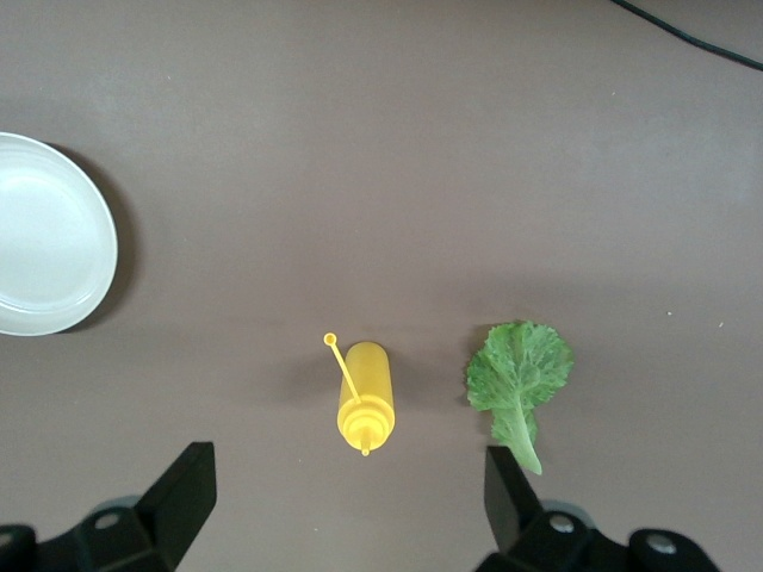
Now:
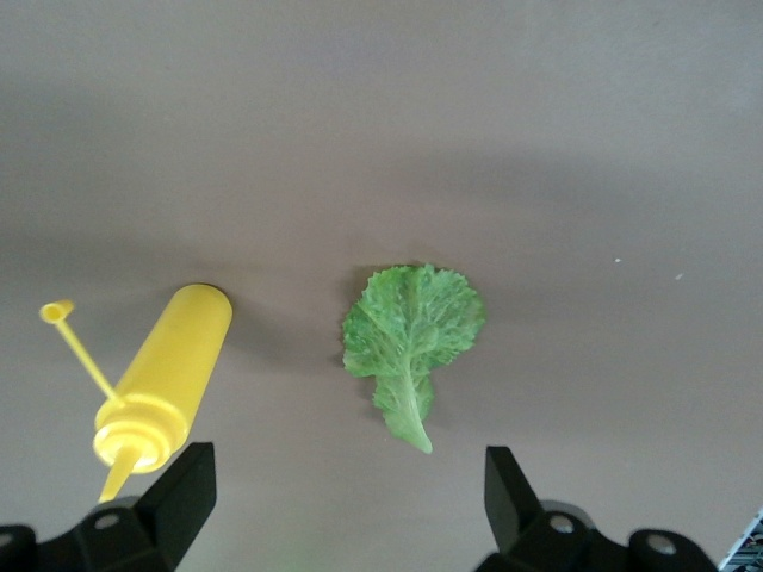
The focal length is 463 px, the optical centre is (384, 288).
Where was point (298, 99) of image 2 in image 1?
[439, 214]
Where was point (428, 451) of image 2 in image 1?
[539, 472]
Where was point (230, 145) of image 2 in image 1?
[395, 245]
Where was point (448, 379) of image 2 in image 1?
[547, 415]
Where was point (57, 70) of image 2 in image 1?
[297, 207]
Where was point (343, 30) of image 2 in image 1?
[468, 172]
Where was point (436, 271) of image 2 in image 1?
[535, 326]
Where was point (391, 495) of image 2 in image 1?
hidden
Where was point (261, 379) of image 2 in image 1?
[404, 417]
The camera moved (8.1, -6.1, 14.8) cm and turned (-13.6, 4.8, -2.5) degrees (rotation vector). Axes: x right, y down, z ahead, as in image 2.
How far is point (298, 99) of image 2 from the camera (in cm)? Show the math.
In image 1: (439, 214)
Lens distortion: small
Without the rotation = (439, 214) rotated by (13.6, -4.8, 2.5) degrees = (408, 97)
Disparity in x = 408 − 298 = 110 px
Pixels from centre = 408 − 384 = 24 px
Depth = (focal length × move right − pixels from centre × move ahead) / disparity = (463 × 8.1 − 24 × 14.8) / 110 = (3750.3 − 355.2) / 110 = 3395.1 / 110 = 30.9 cm
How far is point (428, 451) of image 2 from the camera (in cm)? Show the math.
In image 1: (539, 472)
Lens distortion: small
Without the rotation = (539, 472) rotated by (13.6, -4.8, 2.5) degrees = (484, 356)
Disparity in y = 356 − 451 = -95 px
Pixels from centre = 356 − 288 = 68 px
Depth = (focal length × move down − pixels from centre × move ahead) / disparity = (463 × (-6.1) − 68 × 14.8) / (-95) = (-2824.3 − 1006.4) / (-95) = -3830.7 / (-95) = 40.3 cm
